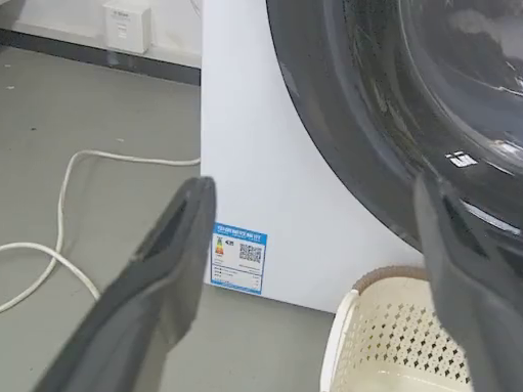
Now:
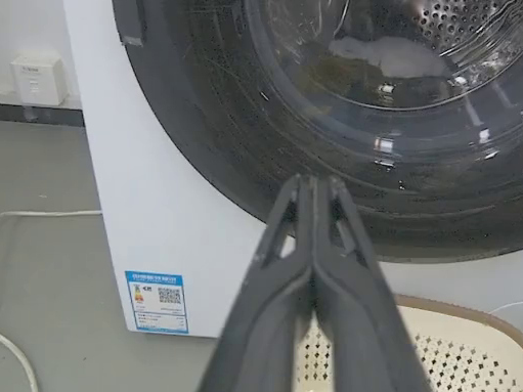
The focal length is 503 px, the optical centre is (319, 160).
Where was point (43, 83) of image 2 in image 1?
[131, 29]
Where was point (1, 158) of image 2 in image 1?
[83, 98]
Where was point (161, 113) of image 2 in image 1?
[288, 60]
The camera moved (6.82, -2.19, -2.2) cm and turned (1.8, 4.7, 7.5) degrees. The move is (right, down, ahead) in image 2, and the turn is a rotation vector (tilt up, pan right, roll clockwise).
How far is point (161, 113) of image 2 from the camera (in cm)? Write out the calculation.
Same point in image 1: (288, 60)
Lens distortion: small
With the camera's turn undone = (288, 60) rotated by (-1.8, -4.7, -7.5) degrees = (235, 83)
Shift in x = 235 - 161 = 74 px
Pixels from centre = 235 - 319 = -84 px
Depth = (focal length * move right - pixels from centre * move ahead) / shift = (503 * 6.82 - (-84) * (-2.2)) / 74 = (3430.46 - 184.8) / 74 = 3245.66 / 74 = 43.9 cm
